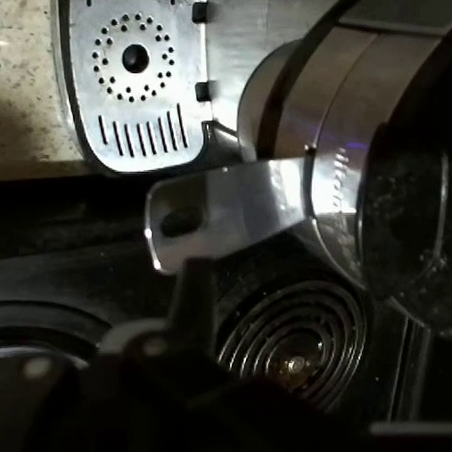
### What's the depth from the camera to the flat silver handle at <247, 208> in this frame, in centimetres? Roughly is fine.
I'd say 19 centimetres.

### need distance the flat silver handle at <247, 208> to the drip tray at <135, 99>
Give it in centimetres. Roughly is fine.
About 28 centimetres, straight-line.

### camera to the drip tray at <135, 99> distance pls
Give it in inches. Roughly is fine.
Around 17 inches.

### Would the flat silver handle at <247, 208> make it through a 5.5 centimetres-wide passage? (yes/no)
Yes.

